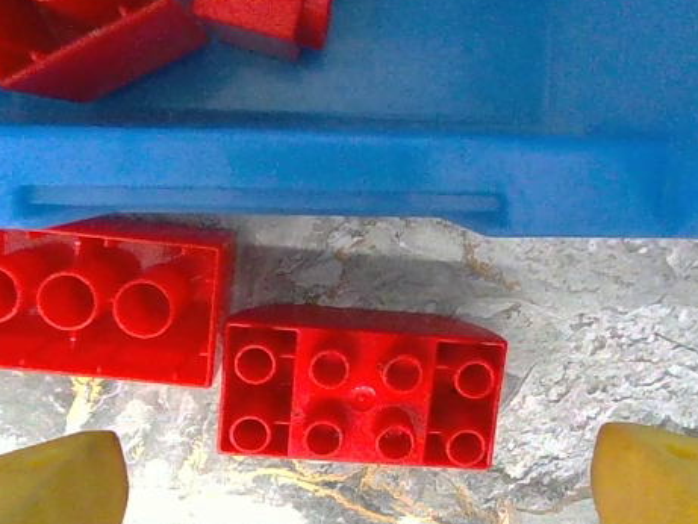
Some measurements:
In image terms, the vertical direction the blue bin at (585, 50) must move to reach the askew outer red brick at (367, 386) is down.
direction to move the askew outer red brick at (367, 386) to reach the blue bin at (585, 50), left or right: right
